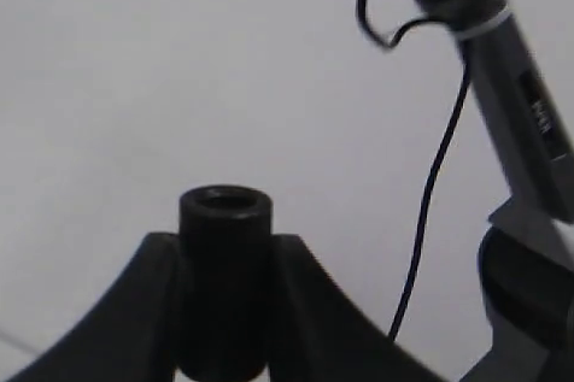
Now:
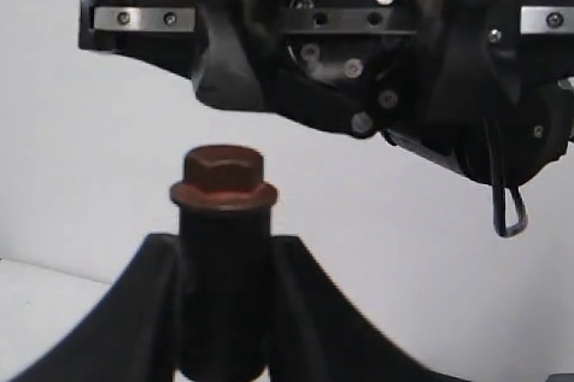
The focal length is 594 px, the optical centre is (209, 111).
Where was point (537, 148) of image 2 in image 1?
moved
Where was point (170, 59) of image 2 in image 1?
moved
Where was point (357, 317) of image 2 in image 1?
on the gripper
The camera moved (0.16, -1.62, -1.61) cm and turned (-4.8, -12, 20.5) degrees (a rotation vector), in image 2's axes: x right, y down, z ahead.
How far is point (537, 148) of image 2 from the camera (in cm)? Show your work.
Same point in image 1: it moved, so can't triangulate
Depth: about 26.9 cm
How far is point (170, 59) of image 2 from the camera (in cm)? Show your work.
Same point in image 1: it moved, so can't triangulate
Depth: about 18.7 cm
